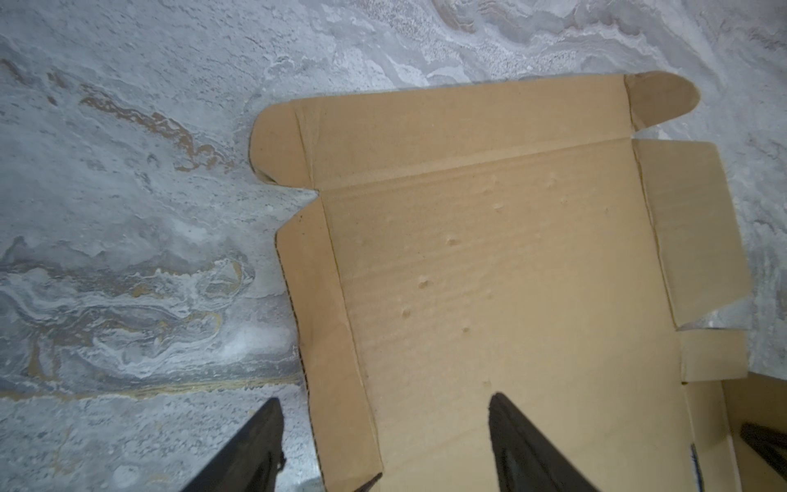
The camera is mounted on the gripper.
Along the tool axis, the cardboard near (506, 248) sits beyond the tool tip by 11.5 cm.
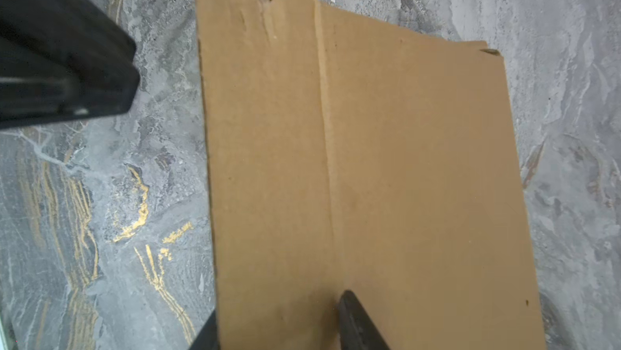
Along the tool axis, the cardboard near (364, 178) sits beyond the tool tip by 3.0 cm.
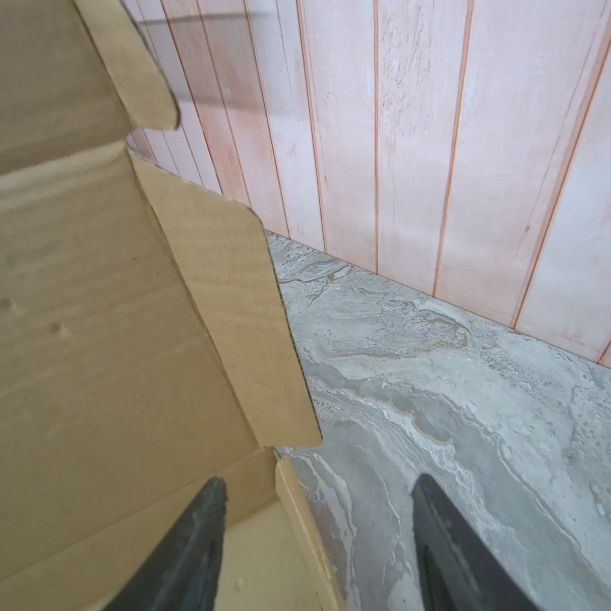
Along the tool axis, the box near (48, 474) sits beyond the tool tip by 4.1 cm.
